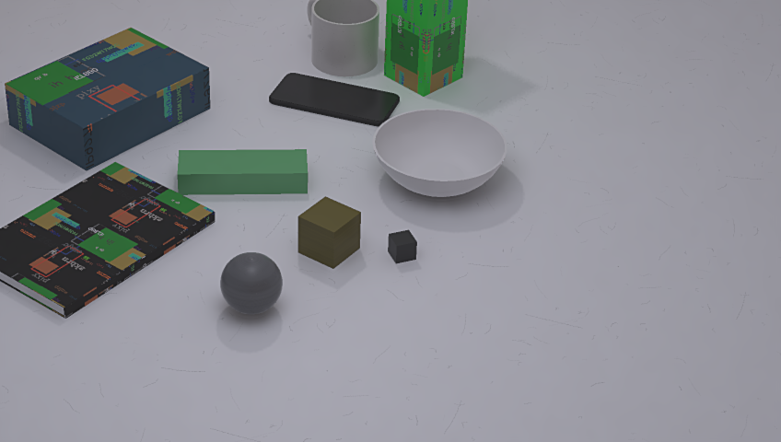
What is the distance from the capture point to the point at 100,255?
1.851m

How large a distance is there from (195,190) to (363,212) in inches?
7.89

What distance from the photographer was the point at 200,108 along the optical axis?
2.124m

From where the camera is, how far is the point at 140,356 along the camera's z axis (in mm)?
1735

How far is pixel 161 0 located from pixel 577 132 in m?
0.647

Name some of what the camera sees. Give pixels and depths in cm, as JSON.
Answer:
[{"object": "mug", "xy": [343, 36], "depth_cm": 218.3}, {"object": "phone", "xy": [334, 98], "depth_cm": 215.5}]

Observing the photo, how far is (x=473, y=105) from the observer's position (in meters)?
2.170

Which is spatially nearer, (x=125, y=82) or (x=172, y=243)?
(x=172, y=243)

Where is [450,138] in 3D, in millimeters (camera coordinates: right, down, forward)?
(74, -102, 2063)

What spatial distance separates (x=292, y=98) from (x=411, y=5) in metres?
0.194

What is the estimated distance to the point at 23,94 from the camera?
203.6 centimetres

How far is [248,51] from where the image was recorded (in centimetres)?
226.6

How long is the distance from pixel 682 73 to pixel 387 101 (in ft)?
1.360

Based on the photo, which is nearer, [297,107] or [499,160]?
[499,160]

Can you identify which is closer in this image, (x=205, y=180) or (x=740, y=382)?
(x=740, y=382)

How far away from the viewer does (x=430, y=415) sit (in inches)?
65.97

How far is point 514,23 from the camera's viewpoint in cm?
235.6

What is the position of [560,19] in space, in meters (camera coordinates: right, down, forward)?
(0.241, -0.285, 2.370)
